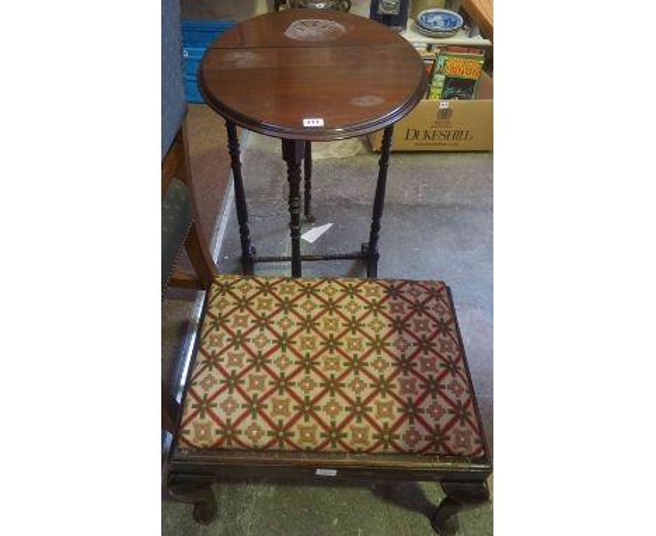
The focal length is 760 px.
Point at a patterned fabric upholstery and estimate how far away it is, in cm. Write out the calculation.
Pixel: (330, 368)
Endpoints: (195, 362), (467, 376)
Size in pixels = sqrt((467 - 195)^2 + (376 - 362)^2) = 272 px
True size ≈ 53.8 cm
Depth = focal length * true size / size in pixels = 760 * 53.8 / 272 = 150.3 cm
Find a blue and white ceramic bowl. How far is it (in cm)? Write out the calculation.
Pixel: (439, 21)
Endpoints: (417, 18), (461, 23)
Size in pixels = sqrt((461 - 417)^2 + (23 - 18)^2) = 44 px
True size ≈ 15.4 cm
Depth = focal length * true size / size in pixels = 760 * 15.4 / 44 = 266.0 cm
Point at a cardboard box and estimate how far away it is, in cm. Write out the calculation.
Pixel: (446, 124)
Endpoints: (372, 143), (491, 112)
Size in pixels = sqrt((491 - 372)^2 + (143 - 112)^2) = 123 px
True size ≈ 42.4 cm
Depth = focal length * true size / size in pixels = 760 * 42.4 / 123 = 262.0 cm
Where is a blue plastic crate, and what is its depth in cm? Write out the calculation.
Pixel: (196, 51)
Endpoints: (187, 100), (205, 21)
Size in pixels = sqrt((205 - 187)^2 + (100 - 21)^2) = 81 px
True size ≈ 28.5 cm
Depth = focal length * true size / size in pixels = 760 * 28.5 / 81 = 267.4 cm
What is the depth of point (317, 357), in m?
1.513
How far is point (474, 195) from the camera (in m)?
2.527
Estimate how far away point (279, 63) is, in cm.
170.4
